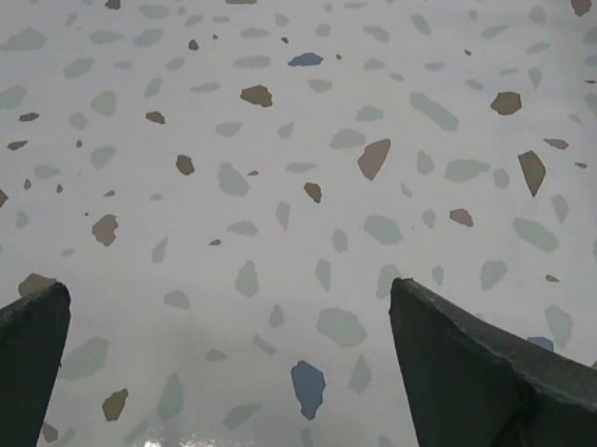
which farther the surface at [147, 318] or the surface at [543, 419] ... surface at [147, 318]
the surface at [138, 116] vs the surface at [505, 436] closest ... surface at [505, 436]
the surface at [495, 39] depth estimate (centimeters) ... 31.5
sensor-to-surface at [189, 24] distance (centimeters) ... 32.8
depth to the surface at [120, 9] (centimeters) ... 33.7
